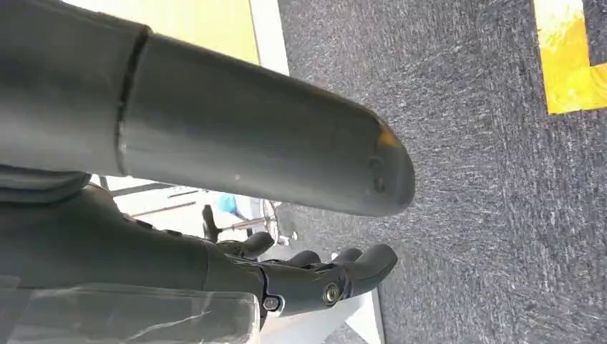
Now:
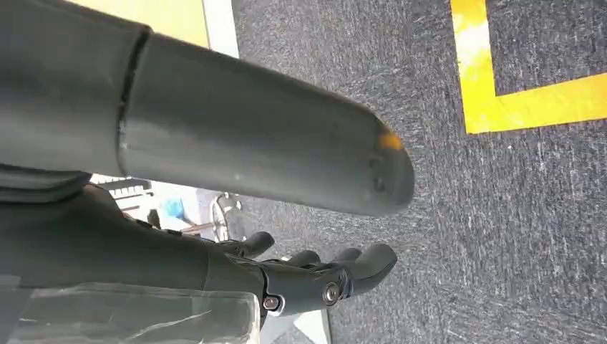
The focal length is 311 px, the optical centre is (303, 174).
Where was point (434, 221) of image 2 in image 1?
[505, 217]
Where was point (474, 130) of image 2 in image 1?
[558, 109]
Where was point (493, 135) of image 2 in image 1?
[586, 113]
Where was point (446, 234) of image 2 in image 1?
[521, 232]
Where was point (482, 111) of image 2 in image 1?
[570, 86]
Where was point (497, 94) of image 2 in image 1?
[592, 63]
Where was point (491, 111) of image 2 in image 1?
[583, 85]
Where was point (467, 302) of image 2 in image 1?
[549, 312]
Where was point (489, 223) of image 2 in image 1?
[579, 219]
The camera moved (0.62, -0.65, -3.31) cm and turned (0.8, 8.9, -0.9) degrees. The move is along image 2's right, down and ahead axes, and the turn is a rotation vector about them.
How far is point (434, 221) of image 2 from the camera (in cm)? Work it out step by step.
Match in image 1: (505, 217)
Lens distortion: small
With the camera's turn undone = (505, 217) rotated by (-0.8, -8.9, 0.9) degrees = (442, 220)
Shift in x = 442 - 434 = 8 px, too small to triangulate
Estimated depth ≈ 68.0 cm
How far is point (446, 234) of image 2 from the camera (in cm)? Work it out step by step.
Match in image 1: (521, 232)
Lens distortion: small
With the camera's turn undone = (521, 232) rotated by (-0.8, -8.9, 0.9) degrees = (455, 234)
Shift in x = 455 - 446 = 9 px, too small to triangulate
Estimated depth ≈ 66.1 cm
